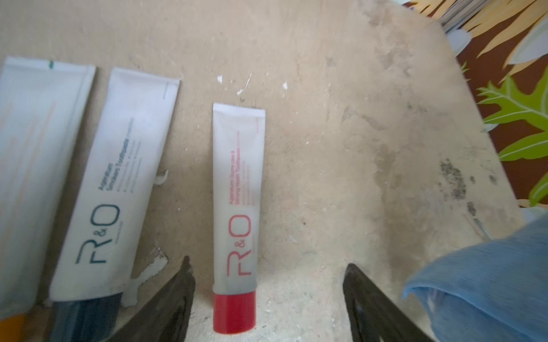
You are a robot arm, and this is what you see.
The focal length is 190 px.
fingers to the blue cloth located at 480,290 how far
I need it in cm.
12.2 cm
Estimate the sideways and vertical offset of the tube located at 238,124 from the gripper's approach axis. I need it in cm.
left: 3.0 cm / up: 4.3 cm
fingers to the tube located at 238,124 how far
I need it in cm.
12.2 cm
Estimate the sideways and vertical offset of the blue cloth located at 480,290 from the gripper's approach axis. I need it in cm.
right: 12.0 cm / down: 2.0 cm
